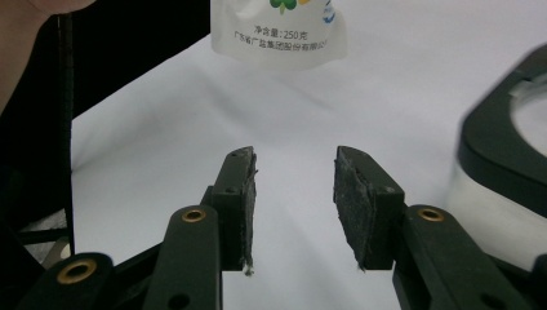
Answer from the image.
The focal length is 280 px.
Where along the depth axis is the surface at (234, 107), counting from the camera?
30.1 centimeters.
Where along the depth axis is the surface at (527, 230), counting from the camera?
14.3 centimeters.
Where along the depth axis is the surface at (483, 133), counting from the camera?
9.6 centimeters.
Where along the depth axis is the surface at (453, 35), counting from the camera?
25.9 centimeters.
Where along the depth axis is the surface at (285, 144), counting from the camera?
24.1 centimeters.
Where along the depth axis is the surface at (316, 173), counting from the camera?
21.0 centimeters.
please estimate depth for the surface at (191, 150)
27.8 centimeters.
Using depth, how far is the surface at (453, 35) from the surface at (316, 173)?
19.1 centimeters.
